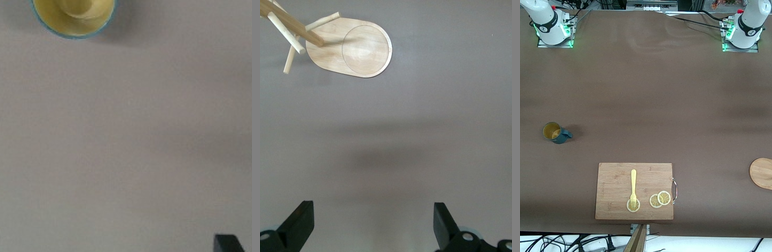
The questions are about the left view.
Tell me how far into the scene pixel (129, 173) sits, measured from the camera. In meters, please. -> 0.587 m
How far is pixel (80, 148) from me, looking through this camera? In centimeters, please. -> 57.5 cm
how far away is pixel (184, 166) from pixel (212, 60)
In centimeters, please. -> 14.5 cm
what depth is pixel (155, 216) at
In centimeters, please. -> 61.2 cm
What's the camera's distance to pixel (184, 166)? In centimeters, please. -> 58.2 cm
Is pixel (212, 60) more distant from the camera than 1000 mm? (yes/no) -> no
